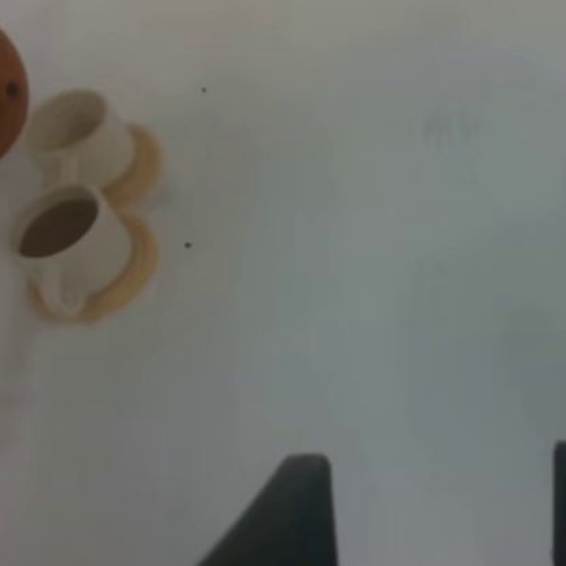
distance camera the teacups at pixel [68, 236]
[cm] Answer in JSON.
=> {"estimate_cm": 47.6}
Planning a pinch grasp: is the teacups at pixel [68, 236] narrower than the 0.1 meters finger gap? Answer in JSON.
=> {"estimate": true}
